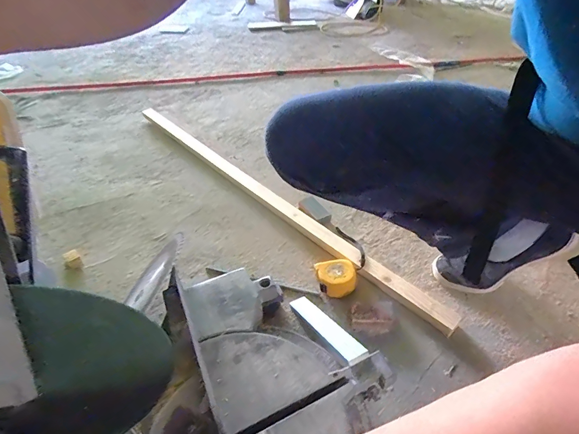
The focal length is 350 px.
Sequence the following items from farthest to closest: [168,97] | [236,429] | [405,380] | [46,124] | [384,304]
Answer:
[168,97], [46,124], [384,304], [405,380], [236,429]

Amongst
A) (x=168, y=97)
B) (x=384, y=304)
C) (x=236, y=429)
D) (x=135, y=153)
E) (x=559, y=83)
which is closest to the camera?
(x=559, y=83)

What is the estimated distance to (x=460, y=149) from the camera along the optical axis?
44.2cm

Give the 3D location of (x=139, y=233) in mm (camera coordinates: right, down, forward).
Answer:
(-330, 38, 812)

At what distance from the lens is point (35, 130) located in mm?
1257

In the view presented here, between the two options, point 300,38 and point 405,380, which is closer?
point 405,380

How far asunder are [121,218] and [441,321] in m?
0.722

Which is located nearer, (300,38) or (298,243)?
(298,243)

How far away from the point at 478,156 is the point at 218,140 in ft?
2.714

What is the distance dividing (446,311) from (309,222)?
33.1cm

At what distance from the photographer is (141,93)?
1488mm

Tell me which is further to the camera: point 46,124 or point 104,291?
point 46,124

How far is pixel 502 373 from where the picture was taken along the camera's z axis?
0.660ft

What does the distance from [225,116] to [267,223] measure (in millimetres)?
593

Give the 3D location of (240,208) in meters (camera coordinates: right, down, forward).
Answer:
(-0.113, -0.020, 0.843)

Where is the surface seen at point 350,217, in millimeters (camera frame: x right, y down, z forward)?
(143, 2, 815)

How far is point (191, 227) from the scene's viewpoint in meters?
0.805

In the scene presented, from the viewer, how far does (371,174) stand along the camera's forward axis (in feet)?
1.517

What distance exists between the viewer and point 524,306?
598 mm

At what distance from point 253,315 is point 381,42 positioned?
1806mm

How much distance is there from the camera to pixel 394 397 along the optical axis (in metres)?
0.511

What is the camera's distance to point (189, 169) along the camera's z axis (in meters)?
0.998

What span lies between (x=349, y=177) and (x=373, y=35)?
1.768m
